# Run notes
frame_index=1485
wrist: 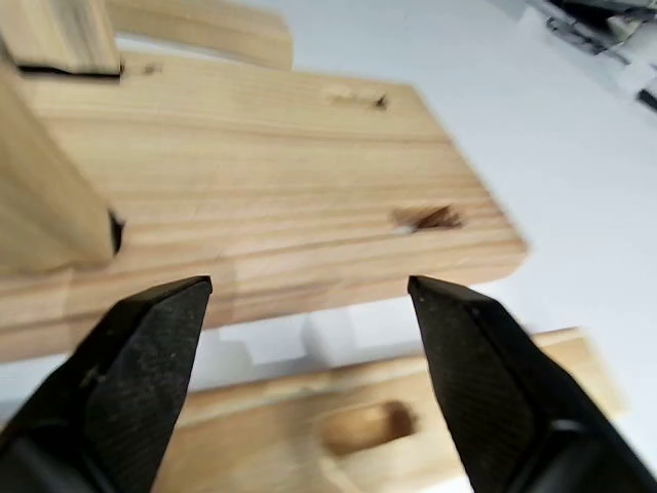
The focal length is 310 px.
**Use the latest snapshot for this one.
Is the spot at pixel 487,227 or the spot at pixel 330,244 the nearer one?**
the spot at pixel 330,244

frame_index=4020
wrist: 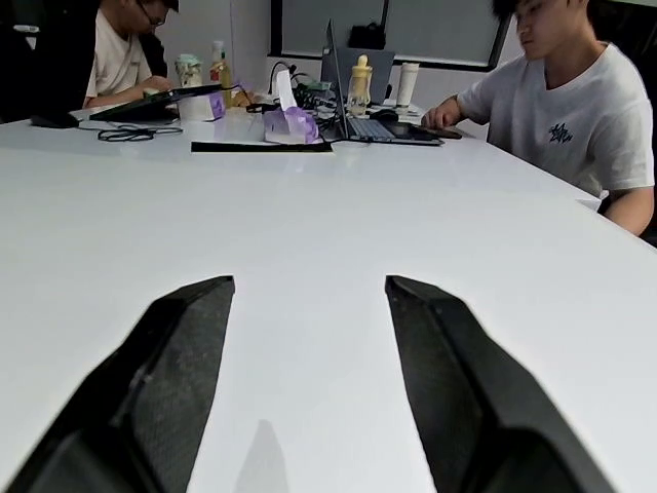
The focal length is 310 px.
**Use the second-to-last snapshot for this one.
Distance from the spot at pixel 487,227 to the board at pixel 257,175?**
~4.6 inches

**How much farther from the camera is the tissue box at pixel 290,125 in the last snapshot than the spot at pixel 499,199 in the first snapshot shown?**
14.9 inches

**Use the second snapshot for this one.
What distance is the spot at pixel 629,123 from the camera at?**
~23.2 inches

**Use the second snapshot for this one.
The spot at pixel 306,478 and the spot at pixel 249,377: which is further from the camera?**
the spot at pixel 249,377

